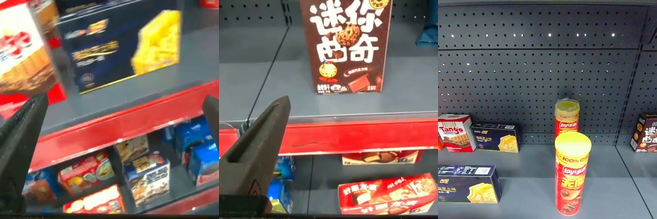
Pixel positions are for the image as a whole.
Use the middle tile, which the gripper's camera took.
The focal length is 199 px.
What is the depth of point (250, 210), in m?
0.057
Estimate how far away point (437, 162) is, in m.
0.656
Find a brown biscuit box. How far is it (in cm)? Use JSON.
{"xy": [345, 42], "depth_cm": 23.6}
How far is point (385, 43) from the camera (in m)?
0.246
